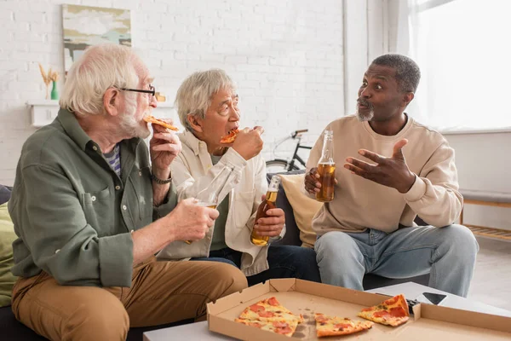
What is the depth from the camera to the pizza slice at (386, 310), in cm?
129.5
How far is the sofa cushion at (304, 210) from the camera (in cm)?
249.2
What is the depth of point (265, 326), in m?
1.211
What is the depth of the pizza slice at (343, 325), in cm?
121.1
